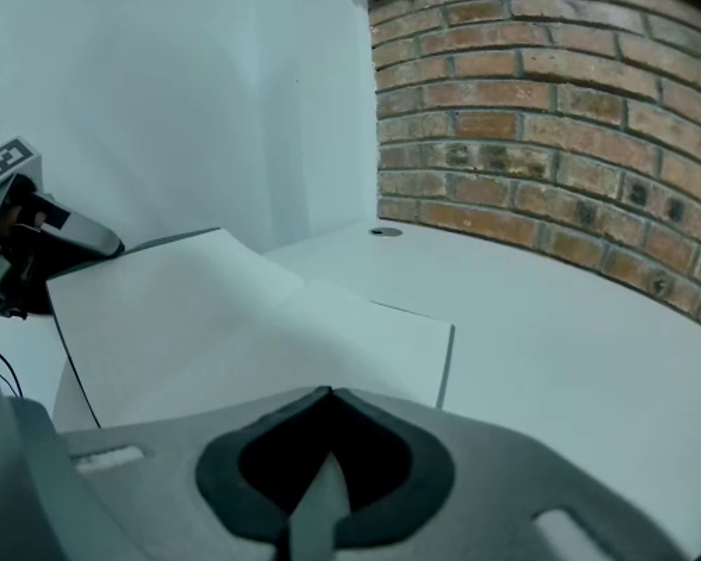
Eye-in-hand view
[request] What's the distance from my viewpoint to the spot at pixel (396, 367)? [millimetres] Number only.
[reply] 137
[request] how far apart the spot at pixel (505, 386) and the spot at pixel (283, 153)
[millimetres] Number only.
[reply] 481
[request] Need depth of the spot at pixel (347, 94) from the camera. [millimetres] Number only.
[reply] 358
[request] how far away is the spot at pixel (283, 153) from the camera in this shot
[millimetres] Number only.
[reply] 377
